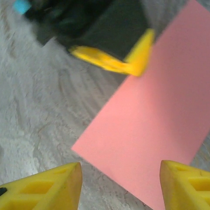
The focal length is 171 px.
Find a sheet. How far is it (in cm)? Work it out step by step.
Pixel: (171, 109)
Endpoints: (135, 76), (207, 133)
Size in pixels = √((207 - 135)² + (133 - 76)²) = 92 px
Real size ≈ 9.2 cm
Depth = focal length · real size / size in pixels = 171 · 9.2 / 92 = 17.1 cm
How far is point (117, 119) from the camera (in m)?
0.157
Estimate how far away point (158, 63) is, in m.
0.175
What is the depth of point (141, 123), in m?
0.162
